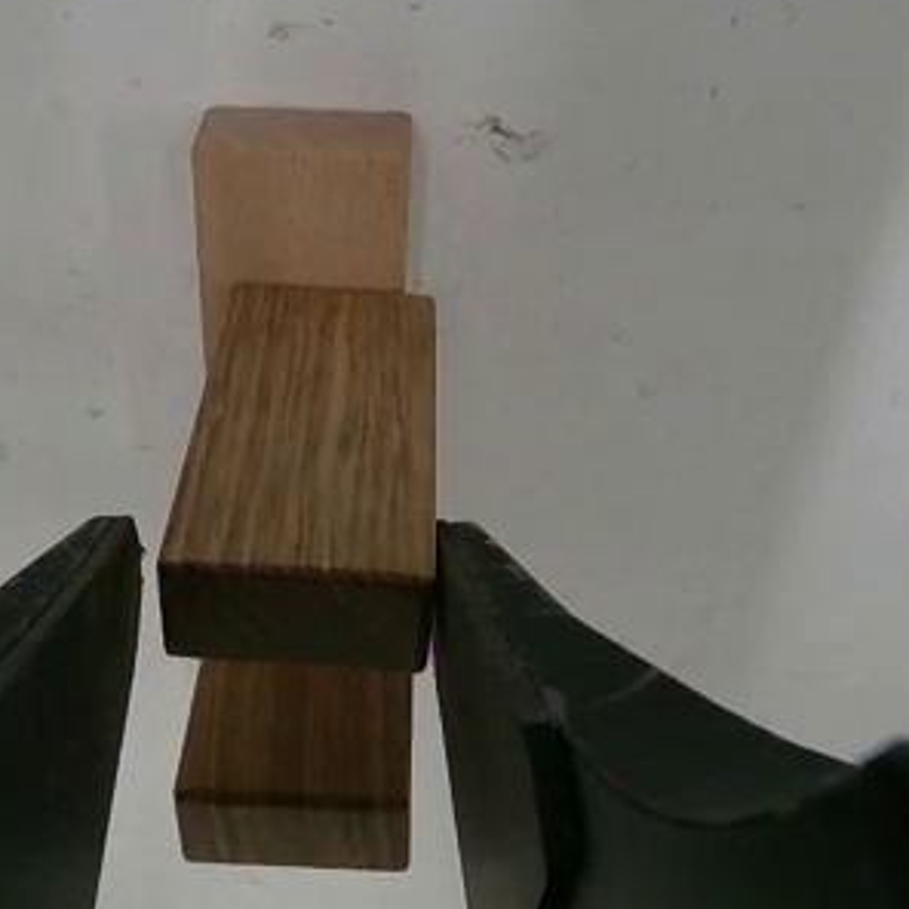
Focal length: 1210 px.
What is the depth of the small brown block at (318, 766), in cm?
14.9
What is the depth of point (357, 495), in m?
0.139
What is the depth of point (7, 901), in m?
0.092
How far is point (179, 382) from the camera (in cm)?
20.3
